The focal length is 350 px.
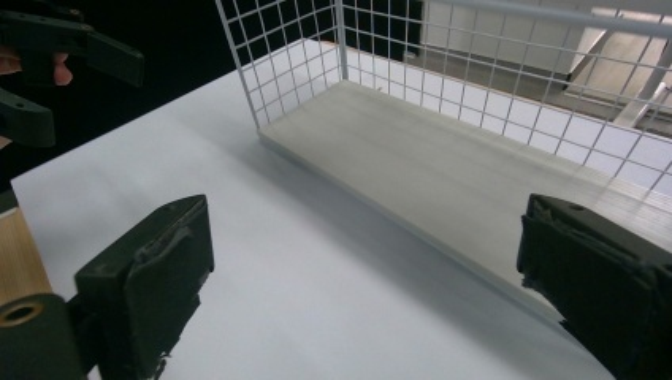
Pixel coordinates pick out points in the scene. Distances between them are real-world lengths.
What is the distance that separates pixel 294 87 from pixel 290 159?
156 millimetres

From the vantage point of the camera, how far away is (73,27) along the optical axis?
0.238 meters

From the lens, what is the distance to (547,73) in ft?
5.157

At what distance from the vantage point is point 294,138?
1.291 ft

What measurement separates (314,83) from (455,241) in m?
0.321

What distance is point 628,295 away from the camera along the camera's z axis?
62 mm

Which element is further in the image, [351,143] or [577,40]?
[577,40]

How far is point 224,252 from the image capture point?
312mm

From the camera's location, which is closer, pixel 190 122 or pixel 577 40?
pixel 190 122

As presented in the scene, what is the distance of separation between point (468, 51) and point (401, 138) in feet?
5.454

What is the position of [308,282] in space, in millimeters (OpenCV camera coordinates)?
(-22, 76, 280)

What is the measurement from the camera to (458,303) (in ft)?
0.825

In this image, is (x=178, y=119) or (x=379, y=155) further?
(x=178, y=119)

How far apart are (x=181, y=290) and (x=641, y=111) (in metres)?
1.761

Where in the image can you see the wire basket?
(379,54)

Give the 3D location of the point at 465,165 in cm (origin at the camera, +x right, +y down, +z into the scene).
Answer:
(12.4, -2.3, 33.0)

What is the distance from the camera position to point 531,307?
0.778 ft

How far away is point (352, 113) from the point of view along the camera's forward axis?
41.6 centimetres
